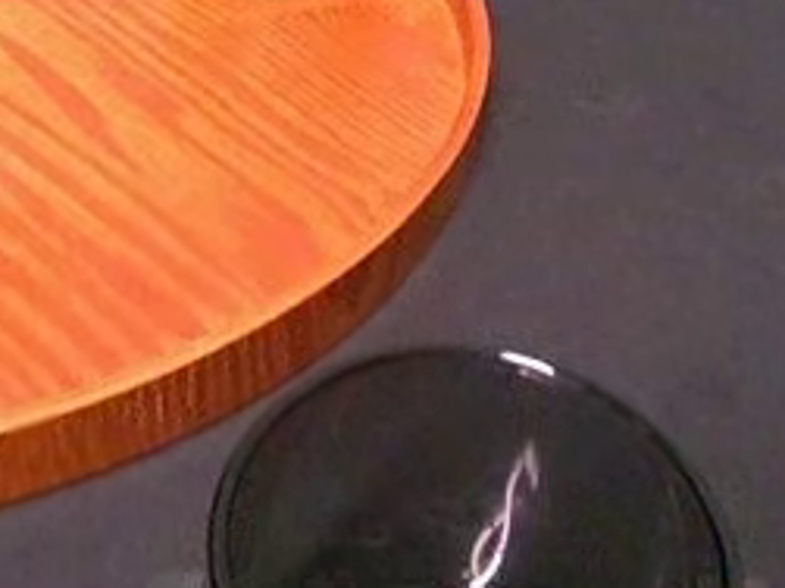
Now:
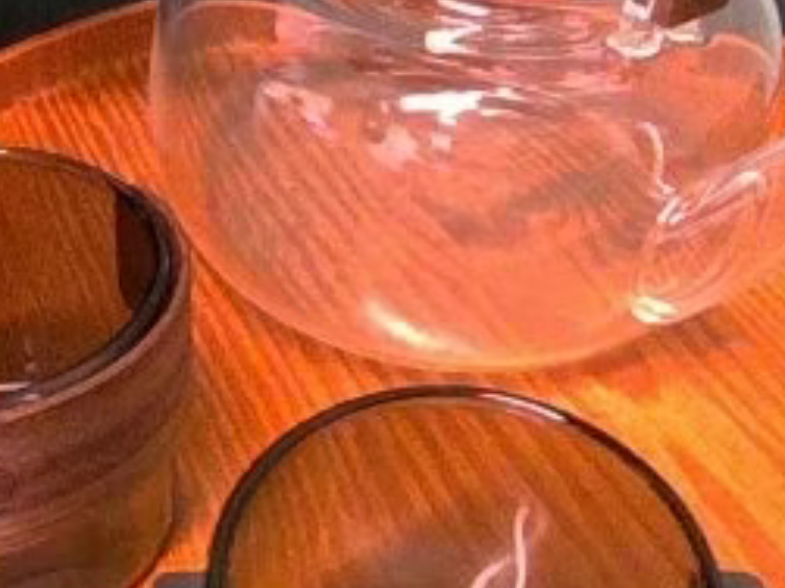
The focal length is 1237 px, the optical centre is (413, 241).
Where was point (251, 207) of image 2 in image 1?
out of view
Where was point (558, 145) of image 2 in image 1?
out of view
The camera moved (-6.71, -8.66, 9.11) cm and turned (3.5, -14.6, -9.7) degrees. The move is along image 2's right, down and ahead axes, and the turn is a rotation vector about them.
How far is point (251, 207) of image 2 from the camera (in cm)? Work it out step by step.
Same point in image 1: out of view, so can't triangulate
Depth by eye ≈ 24.9 cm
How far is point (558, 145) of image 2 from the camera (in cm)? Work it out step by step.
Same point in image 1: out of view, so can't triangulate
Depth by eye ≈ 23.3 cm
